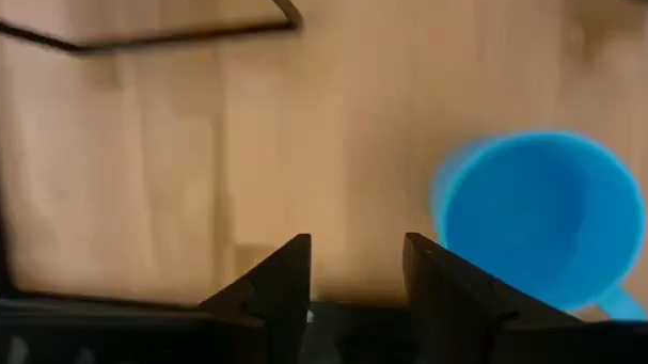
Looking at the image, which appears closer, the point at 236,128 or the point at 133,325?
the point at 133,325

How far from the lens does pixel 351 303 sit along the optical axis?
0.259 meters

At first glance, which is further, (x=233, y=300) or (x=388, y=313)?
(x=388, y=313)

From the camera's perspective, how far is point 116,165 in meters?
0.290

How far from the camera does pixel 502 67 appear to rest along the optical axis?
22.8cm

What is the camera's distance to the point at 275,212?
267mm

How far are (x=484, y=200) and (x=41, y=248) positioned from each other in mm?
382

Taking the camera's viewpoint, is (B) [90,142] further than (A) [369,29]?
Yes

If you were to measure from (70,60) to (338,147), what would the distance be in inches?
9.24

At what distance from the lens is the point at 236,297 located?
6.4 cm

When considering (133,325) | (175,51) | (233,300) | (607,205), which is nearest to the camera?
(133,325)

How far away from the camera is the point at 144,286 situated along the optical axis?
0.974ft

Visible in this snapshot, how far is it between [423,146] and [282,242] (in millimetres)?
127

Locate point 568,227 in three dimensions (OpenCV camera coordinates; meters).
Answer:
(0.166, 0.031, 0.229)

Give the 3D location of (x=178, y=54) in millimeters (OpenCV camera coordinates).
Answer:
(-111, -98, 267)

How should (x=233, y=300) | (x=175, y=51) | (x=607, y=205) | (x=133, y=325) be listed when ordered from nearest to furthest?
(x=133, y=325) < (x=233, y=300) < (x=607, y=205) < (x=175, y=51)

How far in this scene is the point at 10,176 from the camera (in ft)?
1.029

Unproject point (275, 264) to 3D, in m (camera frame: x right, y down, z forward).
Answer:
(-0.011, 0.019, 0.079)

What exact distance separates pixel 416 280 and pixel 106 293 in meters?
0.315

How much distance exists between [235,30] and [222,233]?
0.509 ft

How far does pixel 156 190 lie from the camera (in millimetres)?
285

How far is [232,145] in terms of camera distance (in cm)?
26.8

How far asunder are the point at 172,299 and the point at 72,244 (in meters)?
0.107
